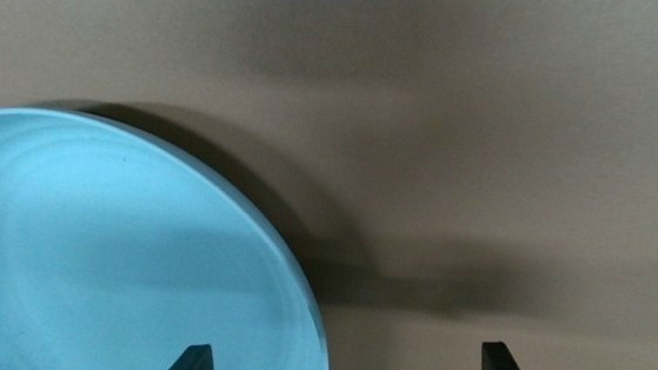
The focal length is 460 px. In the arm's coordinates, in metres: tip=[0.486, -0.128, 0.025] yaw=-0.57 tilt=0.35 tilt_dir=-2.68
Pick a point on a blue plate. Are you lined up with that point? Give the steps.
Blue plate: at (130, 275)
Spot straight below the gripper: (366, 296)
Error right in the picture ≈ -0.108 m
Error up in the picture ≈ 0.001 m
Picture right, in the arm's axes = (cos(yaw), sin(yaw)) = (cos(-0.57), sin(-0.57)) = (0.842, -0.540)
Picture up, in the arm's axes = (-sin(yaw), cos(yaw)) = (0.540, 0.842)
Move = error right * picture right + error up * picture up = -0.108 * (0.842, -0.540) + 0.001 * (0.540, 0.842) = (-0.090, 0.059) m
Goal = tip + move = (0.486, -0.128) + (-0.090, 0.059) = (0.396, -0.069) m
Distance to move = sqrt((-0.090)^2 + 0.059^2) = 0.108 m
Lined up (within 0.02 m)? 0.108 >= 0.02, so no
